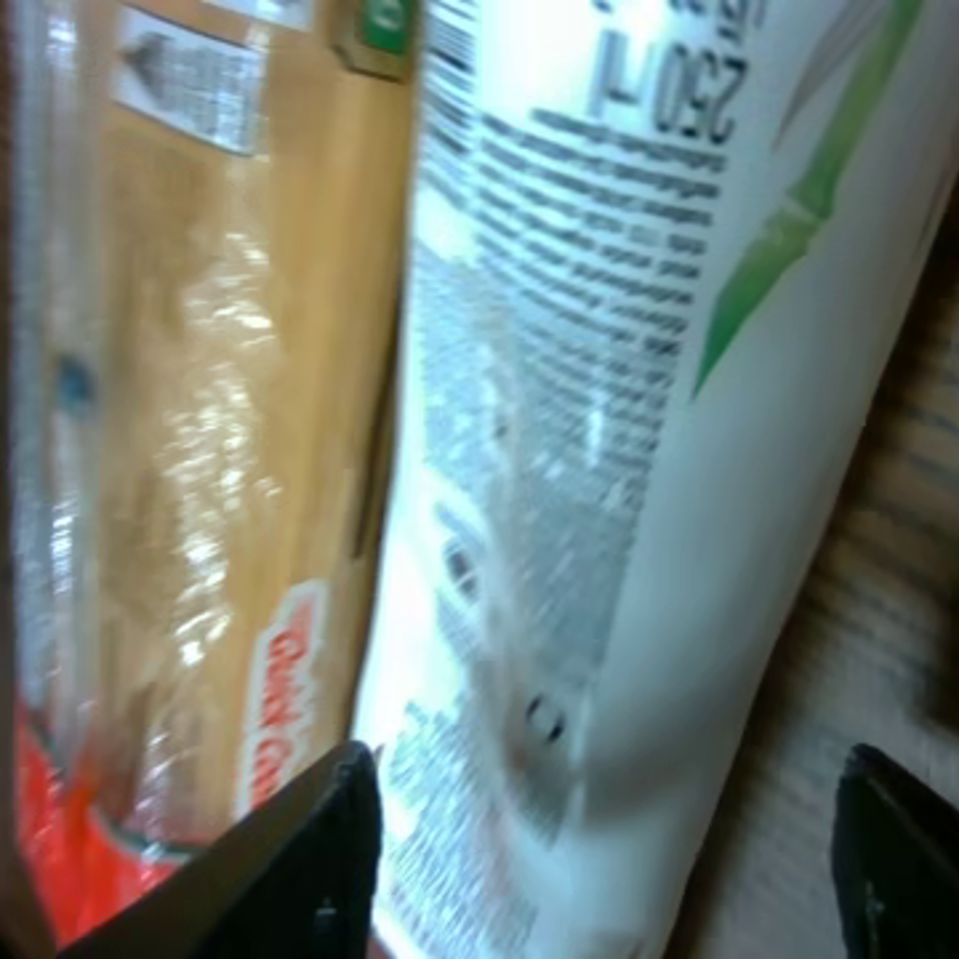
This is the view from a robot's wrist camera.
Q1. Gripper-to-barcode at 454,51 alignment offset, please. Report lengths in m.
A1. 0.012 m left, then 0.073 m up.

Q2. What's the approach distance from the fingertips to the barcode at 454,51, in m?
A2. 0.008 m.

